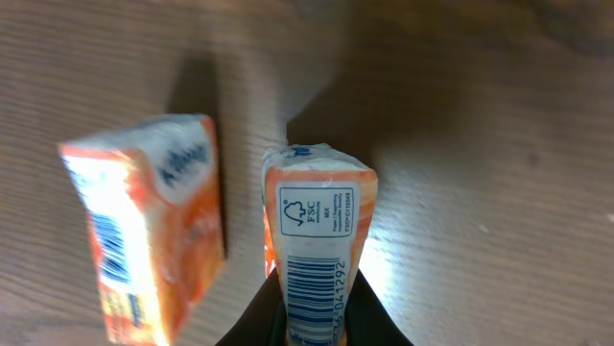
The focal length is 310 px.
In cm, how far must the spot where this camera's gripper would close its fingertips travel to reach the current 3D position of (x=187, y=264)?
4.8

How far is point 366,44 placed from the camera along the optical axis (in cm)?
11.0

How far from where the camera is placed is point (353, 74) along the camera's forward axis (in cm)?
11.4

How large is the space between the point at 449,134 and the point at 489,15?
1.57 inches

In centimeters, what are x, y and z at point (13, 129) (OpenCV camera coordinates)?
(-14.6, -2.2, 15.3)

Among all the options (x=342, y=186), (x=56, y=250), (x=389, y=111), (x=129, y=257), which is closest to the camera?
(x=342, y=186)

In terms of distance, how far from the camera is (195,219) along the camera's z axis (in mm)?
117

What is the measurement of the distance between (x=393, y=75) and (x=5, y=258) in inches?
9.56

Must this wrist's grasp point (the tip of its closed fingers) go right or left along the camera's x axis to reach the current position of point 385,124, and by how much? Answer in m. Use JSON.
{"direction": "right", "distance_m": 0.029}

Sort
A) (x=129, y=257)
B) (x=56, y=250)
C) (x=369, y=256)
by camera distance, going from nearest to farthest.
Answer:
(x=129, y=257) < (x=369, y=256) < (x=56, y=250)

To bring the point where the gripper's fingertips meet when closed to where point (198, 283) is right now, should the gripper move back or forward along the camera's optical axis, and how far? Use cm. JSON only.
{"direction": "forward", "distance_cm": 3.0}

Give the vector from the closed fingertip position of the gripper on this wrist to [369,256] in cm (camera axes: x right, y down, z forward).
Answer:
(2.8, 0.3, 4.3)

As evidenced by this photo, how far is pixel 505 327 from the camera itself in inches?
5.36

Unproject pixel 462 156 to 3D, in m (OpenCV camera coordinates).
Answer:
(0.057, -0.006, 0.116)

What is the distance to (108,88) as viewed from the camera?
135 millimetres

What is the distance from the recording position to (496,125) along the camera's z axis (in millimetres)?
110

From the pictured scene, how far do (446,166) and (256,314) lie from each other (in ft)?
0.291

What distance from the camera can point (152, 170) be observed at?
3.54 inches

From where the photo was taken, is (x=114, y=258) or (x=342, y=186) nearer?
(x=342, y=186)

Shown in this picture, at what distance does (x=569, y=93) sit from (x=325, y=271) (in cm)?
10.2

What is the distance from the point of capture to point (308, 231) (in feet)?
0.215

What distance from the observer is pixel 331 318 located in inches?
2.74

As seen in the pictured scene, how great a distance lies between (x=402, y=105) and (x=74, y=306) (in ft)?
0.727

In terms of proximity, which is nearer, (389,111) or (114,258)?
(114,258)

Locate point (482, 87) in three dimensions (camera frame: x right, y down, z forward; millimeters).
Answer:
(60, -30, 107)

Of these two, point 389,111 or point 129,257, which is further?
point 389,111

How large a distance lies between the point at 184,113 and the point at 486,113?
4.65 inches
